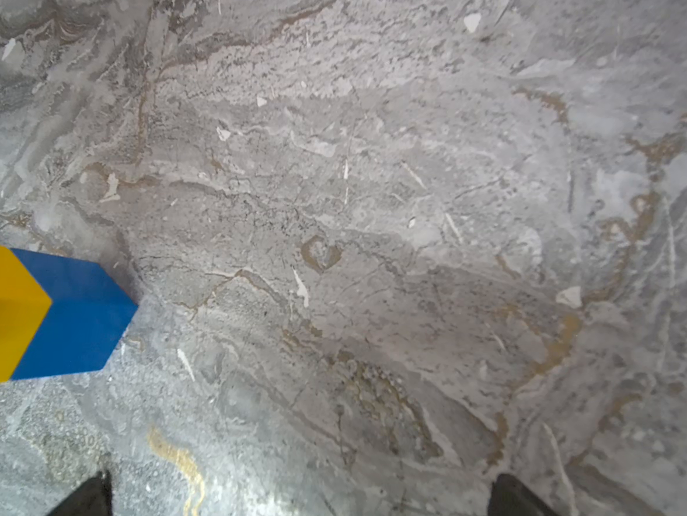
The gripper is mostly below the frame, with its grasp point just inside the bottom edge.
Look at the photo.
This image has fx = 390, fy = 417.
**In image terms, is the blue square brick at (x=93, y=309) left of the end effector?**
Yes.

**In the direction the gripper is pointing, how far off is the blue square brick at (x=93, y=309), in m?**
0.065 m.

